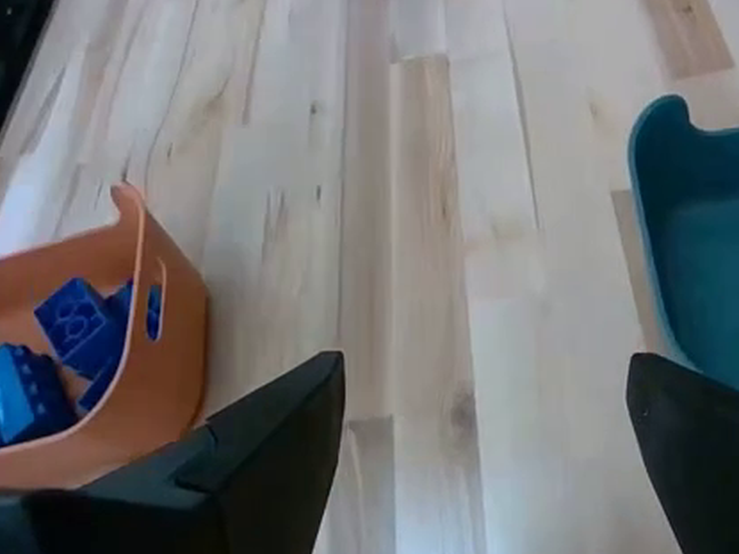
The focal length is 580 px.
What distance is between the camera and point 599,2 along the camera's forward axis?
1.284 feet

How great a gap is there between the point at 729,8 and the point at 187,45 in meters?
0.43

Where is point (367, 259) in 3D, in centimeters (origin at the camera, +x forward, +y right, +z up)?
(35.5, 0.0, 1.1)

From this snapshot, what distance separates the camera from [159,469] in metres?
0.07

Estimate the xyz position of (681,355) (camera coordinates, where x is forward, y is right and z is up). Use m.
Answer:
(0.198, 0.114, -0.029)

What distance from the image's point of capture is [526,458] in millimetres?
271

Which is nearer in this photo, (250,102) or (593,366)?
(593,366)

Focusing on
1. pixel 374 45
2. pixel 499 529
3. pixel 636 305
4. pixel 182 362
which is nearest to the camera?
pixel 499 529

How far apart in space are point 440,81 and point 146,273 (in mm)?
233

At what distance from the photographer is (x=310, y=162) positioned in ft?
1.34

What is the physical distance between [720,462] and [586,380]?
21.5 cm

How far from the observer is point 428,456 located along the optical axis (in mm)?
288

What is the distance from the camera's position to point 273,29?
1.631 feet

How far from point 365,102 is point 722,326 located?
10.95 inches

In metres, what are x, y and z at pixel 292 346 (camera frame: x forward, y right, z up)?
(0.345, -0.044, -0.041)

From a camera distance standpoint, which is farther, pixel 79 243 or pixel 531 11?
pixel 531 11

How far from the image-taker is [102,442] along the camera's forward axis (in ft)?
0.96

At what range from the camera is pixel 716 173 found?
27.4 cm

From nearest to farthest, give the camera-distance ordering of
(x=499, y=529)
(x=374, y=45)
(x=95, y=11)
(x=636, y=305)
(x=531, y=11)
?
(x=499, y=529), (x=636, y=305), (x=531, y=11), (x=374, y=45), (x=95, y=11)

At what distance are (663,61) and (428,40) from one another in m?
0.17

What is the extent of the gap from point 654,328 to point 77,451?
291mm

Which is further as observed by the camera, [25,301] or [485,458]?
[25,301]

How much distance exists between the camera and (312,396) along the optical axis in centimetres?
8.8
